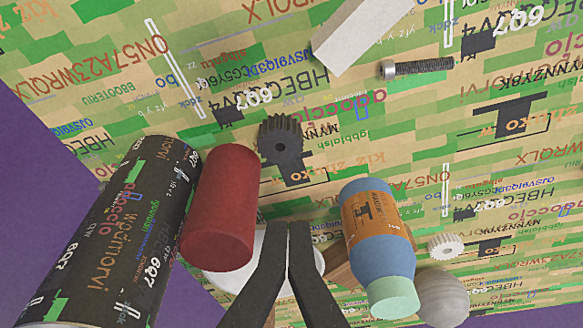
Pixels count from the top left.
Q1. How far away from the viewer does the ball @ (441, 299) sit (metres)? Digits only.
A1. 0.291

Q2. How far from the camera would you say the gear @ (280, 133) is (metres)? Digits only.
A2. 0.195

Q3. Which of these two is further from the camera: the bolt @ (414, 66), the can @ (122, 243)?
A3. bolt

